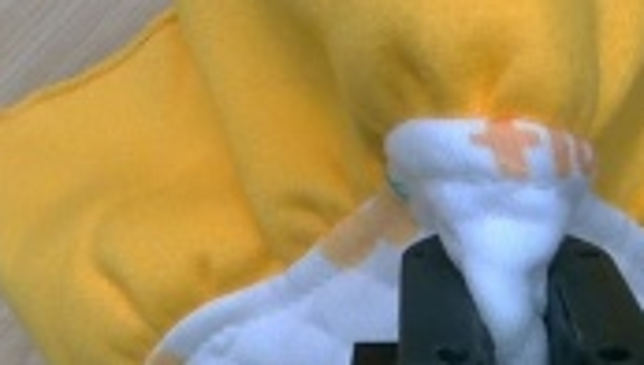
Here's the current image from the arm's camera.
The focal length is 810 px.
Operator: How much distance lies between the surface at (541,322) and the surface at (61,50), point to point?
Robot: 202 mm
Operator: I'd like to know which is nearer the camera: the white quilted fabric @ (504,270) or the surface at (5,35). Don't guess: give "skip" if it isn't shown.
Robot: the white quilted fabric @ (504,270)
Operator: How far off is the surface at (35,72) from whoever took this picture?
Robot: 252 mm
